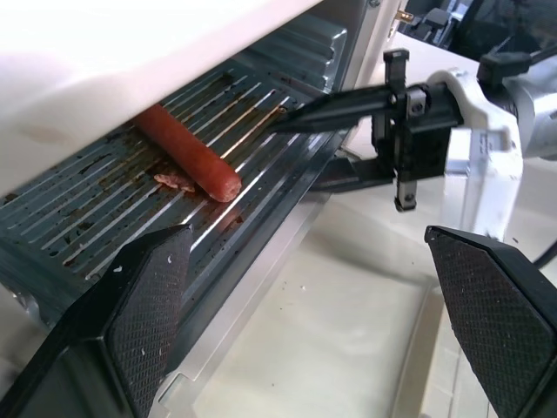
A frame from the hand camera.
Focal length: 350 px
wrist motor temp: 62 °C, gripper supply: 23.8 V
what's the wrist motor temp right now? The wrist motor temperature is 62 °C.
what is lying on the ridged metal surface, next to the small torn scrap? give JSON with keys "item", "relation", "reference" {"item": "sausage", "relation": "on", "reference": "ridged metal surface"}
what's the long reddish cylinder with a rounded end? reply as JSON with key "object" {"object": "sausage"}
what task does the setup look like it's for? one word Cooking
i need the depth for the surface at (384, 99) roughly 0.198 meters
